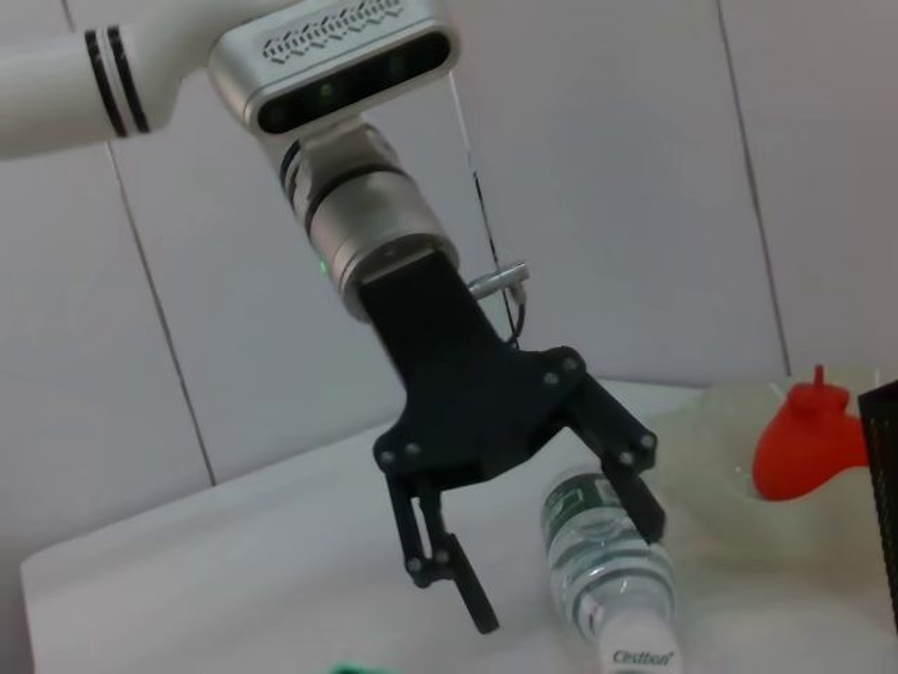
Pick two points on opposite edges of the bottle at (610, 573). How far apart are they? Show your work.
Actual size ~ 6.1 cm
Endpoints: (549, 583), (671, 565)
Size in the image = sqrt((671 - 549)**2 + (583 - 565)**2) = 123 px
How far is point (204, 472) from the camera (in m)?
0.908
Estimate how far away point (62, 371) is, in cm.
83.7
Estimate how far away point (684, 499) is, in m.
0.503
